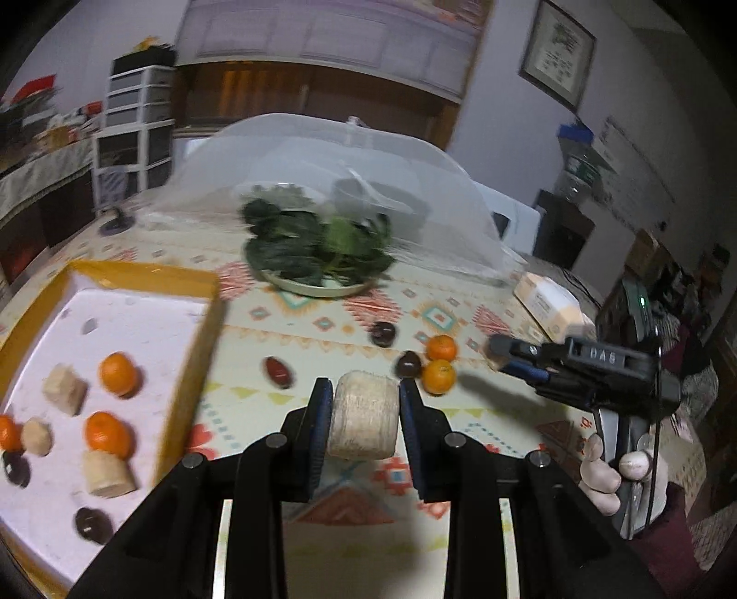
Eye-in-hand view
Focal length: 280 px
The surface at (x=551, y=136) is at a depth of 114.4 cm.
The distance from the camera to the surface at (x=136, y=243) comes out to 32.0 cm.
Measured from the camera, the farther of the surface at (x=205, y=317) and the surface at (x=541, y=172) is the surface at (x=541, y=172).
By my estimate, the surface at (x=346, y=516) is 15.3 cm from the camera.
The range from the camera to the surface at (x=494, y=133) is 116.4 cm.
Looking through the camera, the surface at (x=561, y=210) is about 122.3 cm away.
